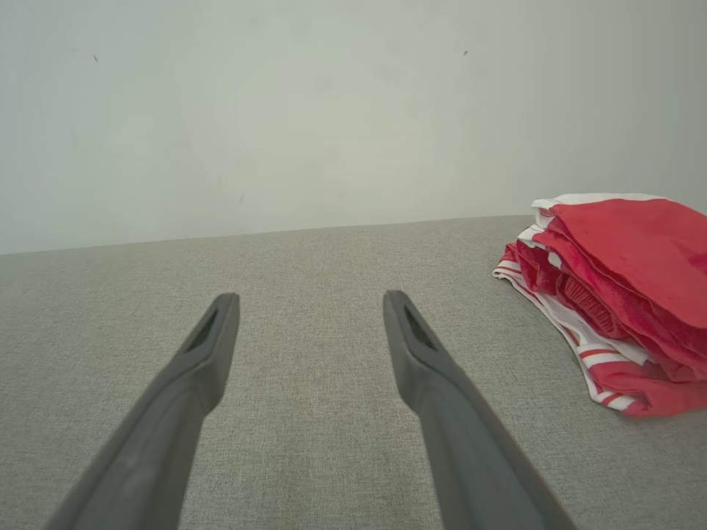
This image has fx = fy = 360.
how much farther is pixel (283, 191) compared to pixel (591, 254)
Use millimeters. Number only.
399

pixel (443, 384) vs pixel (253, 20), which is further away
pixel (253, 20)

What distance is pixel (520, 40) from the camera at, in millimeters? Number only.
569

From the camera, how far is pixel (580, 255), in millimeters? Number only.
254

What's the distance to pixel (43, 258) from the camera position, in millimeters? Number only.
436

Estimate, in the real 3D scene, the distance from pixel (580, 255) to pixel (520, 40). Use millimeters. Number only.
474

